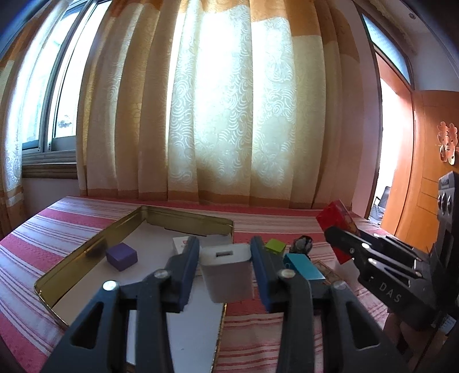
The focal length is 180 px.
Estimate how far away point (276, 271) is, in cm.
8.1
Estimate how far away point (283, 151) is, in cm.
51.0
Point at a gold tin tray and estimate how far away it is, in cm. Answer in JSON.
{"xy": [86, 247], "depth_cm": 17.9}
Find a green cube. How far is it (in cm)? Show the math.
Position in the image: (275, 246)
Opposite edges: (267, 241), (284, 250)
Apparent size = sqrt((284 - 267)^2 + (250 - 241)^2) = 19 px
Physical size: about 3.3 cm
Depth = focal length * physical size / apparent size = 180 * 3.3 / 19 = 31.3 cm
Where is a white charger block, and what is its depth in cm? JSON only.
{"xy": [227, 271], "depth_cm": 10.8}
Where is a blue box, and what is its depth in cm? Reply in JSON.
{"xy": [304, 268], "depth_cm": 20.3}
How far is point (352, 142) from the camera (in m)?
0.535
